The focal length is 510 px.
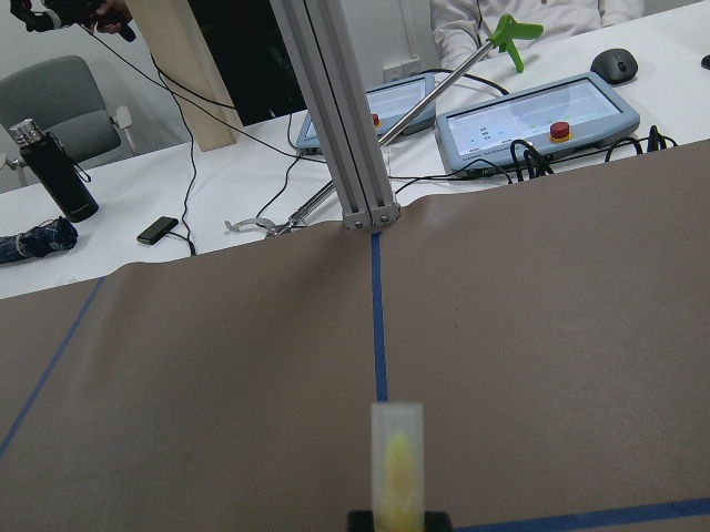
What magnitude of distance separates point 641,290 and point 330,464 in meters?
0.308

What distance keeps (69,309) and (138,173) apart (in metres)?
0.668

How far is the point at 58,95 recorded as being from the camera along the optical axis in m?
2.259

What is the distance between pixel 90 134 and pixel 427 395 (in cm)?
233.6

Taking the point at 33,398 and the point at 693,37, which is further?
the point at 693,37

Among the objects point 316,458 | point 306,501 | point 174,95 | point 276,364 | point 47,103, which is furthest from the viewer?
point 47,103

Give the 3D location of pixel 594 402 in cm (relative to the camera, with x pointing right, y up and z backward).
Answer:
(18.0, -10.5, -38.5)

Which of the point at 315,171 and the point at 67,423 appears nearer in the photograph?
the point at 67,423

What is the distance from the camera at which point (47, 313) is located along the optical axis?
0.694 meters

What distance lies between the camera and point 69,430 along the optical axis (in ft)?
1.686

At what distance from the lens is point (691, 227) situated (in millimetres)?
491

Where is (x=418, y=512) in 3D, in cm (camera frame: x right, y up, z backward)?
(1.7, -6.8, -14.0)

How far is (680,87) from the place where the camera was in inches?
35.04

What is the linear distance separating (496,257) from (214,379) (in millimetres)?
314

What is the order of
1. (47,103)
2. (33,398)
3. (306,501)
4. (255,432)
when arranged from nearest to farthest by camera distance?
(306,501), (255,432), (33,398), (47,103)

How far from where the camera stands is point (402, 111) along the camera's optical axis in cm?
105.6

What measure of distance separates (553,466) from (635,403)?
8.0 centimetres

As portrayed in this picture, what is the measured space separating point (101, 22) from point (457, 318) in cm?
127.2

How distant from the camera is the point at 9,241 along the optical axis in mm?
1065

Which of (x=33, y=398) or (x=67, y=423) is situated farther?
(x=33, y=398)

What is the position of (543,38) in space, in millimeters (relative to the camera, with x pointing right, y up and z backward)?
(510, 614, -1388)

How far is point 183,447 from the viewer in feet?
1.506

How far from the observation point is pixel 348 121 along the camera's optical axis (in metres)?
0.549
